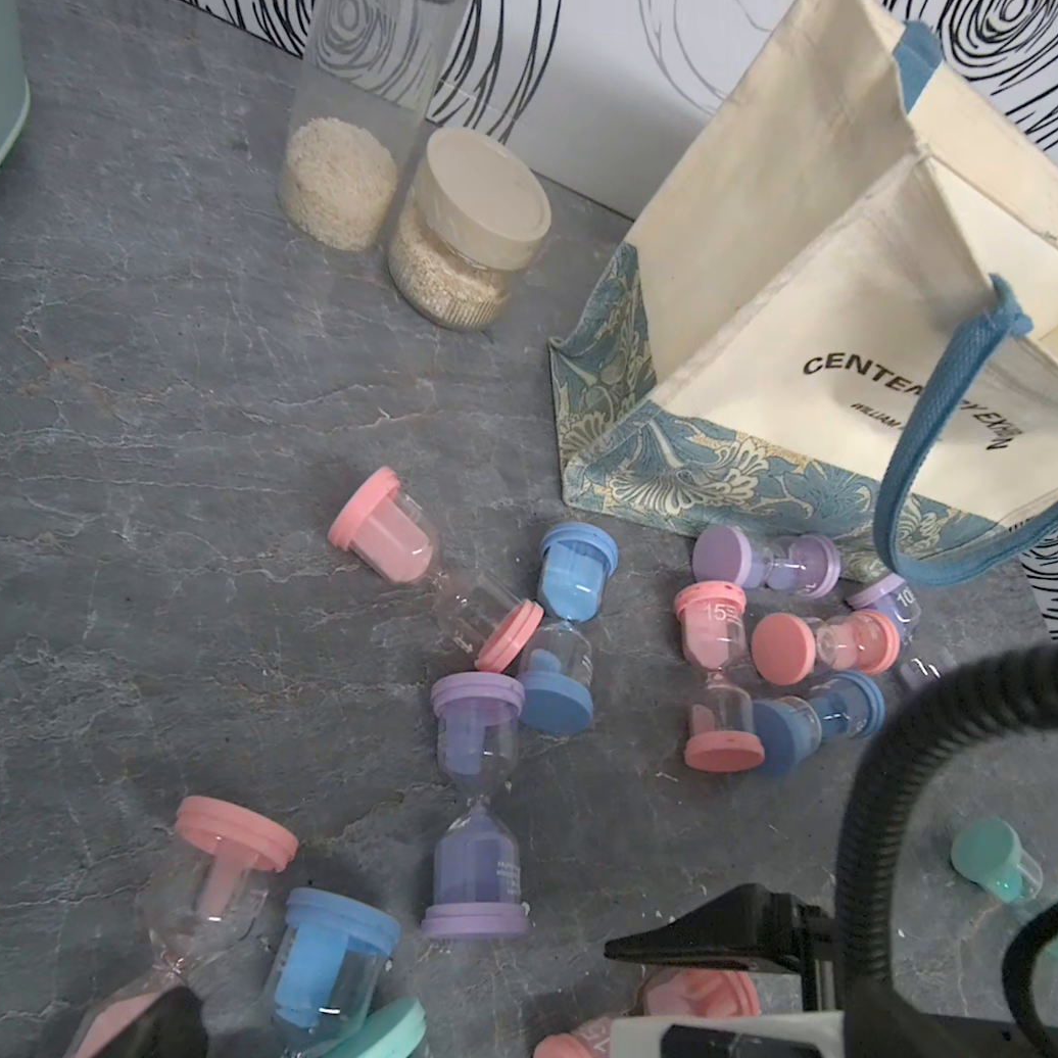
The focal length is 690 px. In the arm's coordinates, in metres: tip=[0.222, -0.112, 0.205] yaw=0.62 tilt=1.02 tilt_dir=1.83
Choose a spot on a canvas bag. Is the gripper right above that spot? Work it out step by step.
Canvas bag: pixel (871, 313)
Spot straight below the gripper: (251, 981)
Offset right in the image: about 0.208 m
Offset up in the image: about 0.263 m
Image right, in the arm's axes = (cos(yaw), sin(yaw)) = (cos(0.62), sin(0.62)) = (0.814, 0.581)
Image up, in the arm's axes = (-sin(yaw), cos(yaw)) = (-0.581, 0.814)
Move = offset right * image right + offset up * image up = 0.208 * (0.814, 0.581) + 0.263 * (-0.581, 0.814) = (0.017, 0.335) m
New position = tip + move = (0.222, -0.112) + (0.017, 0.335) = (0.239, 0.223) m
Length of the move = sqrt(0.017^2 + 0.335^2) = 0.335 m
Lined up (within 0.02 m)? 0.335 >= 0.02, so no
